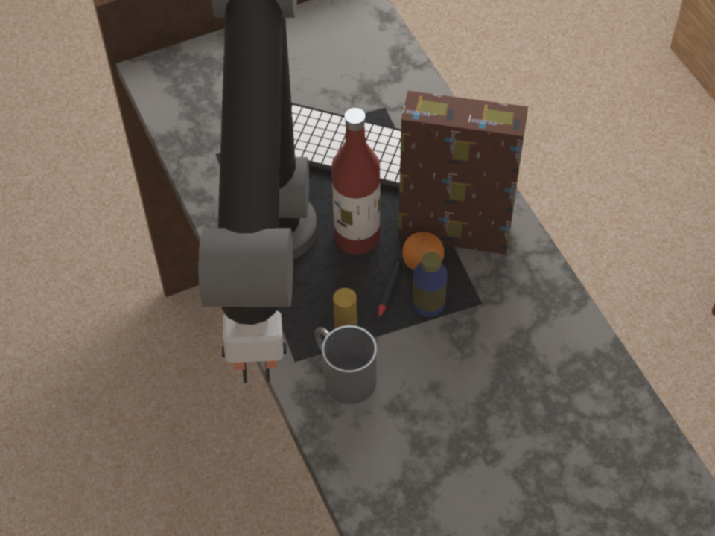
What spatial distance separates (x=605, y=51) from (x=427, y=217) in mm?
1571

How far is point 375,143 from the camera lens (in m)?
2.249

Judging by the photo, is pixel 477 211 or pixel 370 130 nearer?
pixel 477 211

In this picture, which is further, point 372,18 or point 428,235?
point 372,18

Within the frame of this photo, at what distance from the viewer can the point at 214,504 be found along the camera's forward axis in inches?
107.16

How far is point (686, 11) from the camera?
3330 mm

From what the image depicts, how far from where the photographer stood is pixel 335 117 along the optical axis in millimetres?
2285

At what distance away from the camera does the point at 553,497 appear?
1.880 meters

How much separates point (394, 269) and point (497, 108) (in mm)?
336

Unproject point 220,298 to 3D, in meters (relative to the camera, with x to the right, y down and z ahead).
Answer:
(-0.169, 0.038, 1.575)

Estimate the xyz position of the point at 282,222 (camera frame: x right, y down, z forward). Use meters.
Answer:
(-0.121, -0.074, 2.080)

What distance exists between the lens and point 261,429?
2823 millimetres

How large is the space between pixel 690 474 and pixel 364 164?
672mm

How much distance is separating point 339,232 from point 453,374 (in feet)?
1.004

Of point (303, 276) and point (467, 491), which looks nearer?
point (467, 491)

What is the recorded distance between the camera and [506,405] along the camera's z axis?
1.969 meters

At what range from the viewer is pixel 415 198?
6.736 ft
